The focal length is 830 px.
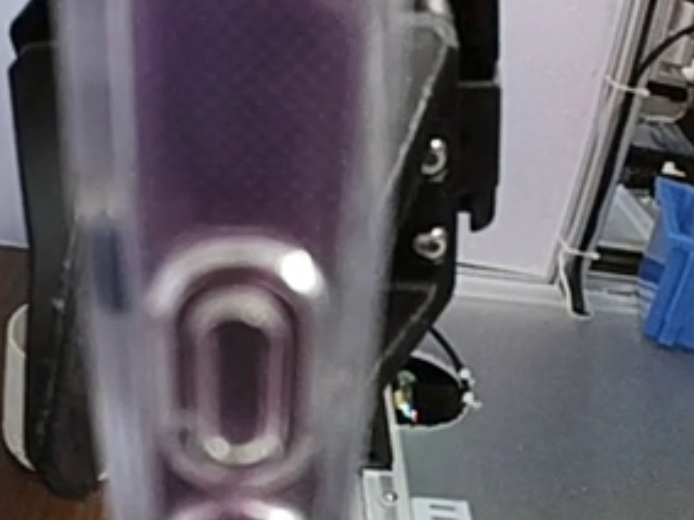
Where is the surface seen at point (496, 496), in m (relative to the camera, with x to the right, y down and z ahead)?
(0.104, 0.160, 0.542)

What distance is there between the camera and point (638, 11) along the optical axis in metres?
0.695

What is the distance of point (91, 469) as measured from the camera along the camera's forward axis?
12.4 cm

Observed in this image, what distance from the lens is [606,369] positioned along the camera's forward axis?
2.334 feet

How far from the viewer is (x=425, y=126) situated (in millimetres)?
137

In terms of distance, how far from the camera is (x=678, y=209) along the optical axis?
827 mm

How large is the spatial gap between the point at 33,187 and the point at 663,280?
0.695 metres

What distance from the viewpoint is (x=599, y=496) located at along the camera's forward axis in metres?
0.558

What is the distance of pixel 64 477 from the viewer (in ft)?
0.397

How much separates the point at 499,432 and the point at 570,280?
0.263 m

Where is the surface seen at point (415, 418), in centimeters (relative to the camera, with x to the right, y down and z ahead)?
(5.2, 11.6, 60.4)

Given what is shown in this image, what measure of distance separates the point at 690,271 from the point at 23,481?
585 millimetres

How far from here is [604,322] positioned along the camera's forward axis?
0.788m

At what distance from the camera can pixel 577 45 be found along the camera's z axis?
2.388ft

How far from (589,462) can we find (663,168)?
764 millimetres

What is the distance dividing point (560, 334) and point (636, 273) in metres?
0.204

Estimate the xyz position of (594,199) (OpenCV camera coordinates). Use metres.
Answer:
(0.245, -0.057, 0.790)

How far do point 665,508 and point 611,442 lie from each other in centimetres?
7.6
